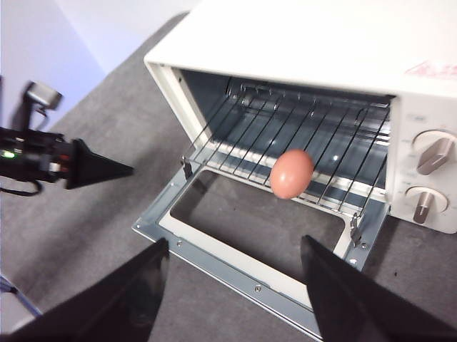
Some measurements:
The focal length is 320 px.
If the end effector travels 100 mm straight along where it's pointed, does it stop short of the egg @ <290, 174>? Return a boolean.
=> true
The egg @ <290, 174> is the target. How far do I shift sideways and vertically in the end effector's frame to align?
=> right 62 mm, then down 60 mm
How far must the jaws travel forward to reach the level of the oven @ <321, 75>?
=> about 182 mm
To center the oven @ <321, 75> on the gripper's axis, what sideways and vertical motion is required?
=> right 74 mm, then up 48 mm
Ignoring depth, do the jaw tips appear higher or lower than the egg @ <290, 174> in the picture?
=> lower
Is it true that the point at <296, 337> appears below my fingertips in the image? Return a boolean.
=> true
